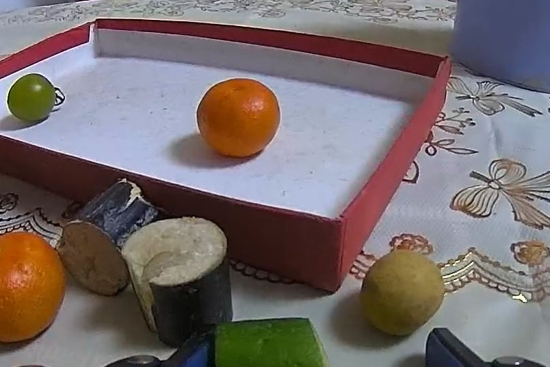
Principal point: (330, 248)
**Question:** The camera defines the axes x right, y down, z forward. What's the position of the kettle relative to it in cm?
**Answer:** (16.9, -15.5, 34.3)

